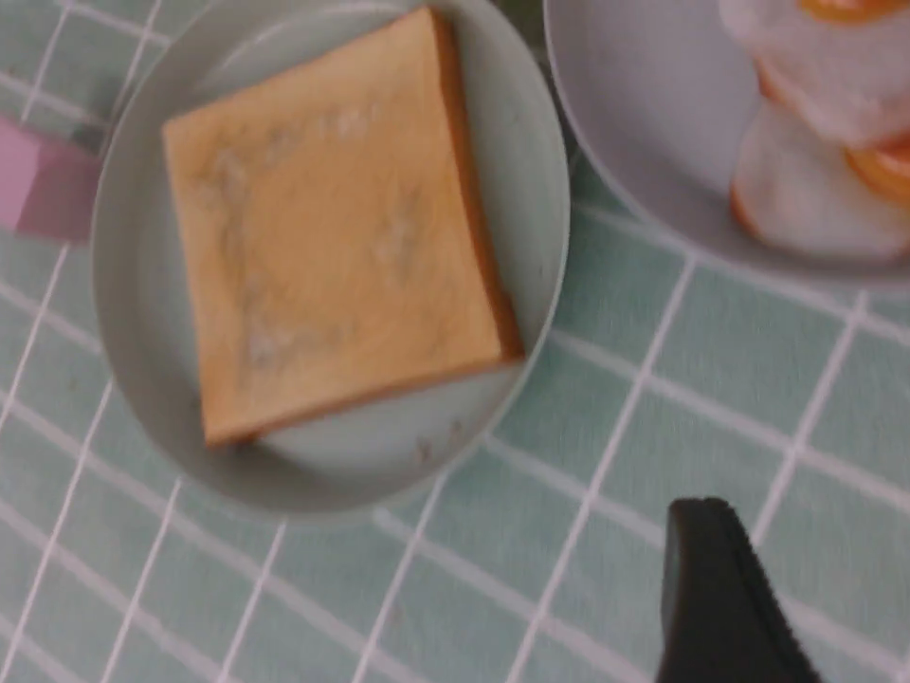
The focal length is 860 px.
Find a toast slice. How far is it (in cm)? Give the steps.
Location: (351, 302)
Edge pixels: (292, 68), (366, 400)
Span in the image = sqrt((366 - 292)^2 + (400 - 68)^2) = 340 px
Physical span ≈ 12.1 cm
Distance = focal length * physical span / span in the image = 860 * 12.1 / 340 = 30.6 cm
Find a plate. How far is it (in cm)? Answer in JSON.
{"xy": [326, 468], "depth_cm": 29.9}
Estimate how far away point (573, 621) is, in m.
0.27
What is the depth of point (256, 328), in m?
0.29
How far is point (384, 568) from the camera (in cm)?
29.3
